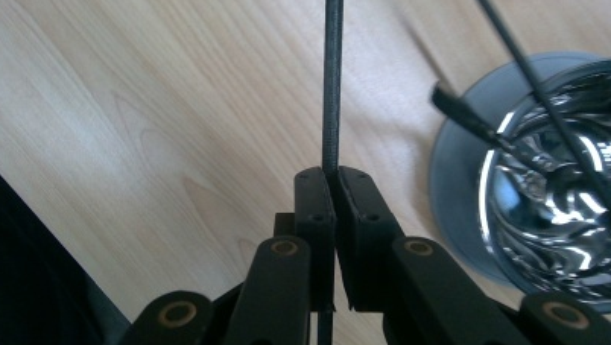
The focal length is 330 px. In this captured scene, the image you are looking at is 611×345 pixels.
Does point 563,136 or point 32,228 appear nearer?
point 563,136

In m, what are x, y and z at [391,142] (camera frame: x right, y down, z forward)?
(0.057, -0.020, 0.221)

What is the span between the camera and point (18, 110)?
8.56 inches

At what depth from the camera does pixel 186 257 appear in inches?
9.07

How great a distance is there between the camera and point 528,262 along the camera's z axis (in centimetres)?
21.0

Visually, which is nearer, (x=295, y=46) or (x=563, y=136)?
(x=563, y=136)

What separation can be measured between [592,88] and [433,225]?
0.117 metres

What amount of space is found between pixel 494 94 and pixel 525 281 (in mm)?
115

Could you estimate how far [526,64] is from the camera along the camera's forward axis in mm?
208

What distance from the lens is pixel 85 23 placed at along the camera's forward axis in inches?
8.31

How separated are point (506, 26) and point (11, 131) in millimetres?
335

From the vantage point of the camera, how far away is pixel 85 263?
231 mm

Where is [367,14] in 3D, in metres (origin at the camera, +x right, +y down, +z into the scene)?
(0.039, -0.101, 0.212)

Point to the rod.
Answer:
(332, 85)

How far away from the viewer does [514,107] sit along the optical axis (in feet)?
0.561

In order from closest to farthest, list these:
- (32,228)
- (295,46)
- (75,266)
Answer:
(295,46)
(32,228)
(75,266)

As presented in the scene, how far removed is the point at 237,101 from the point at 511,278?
19.4cm

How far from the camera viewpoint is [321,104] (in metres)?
0.218
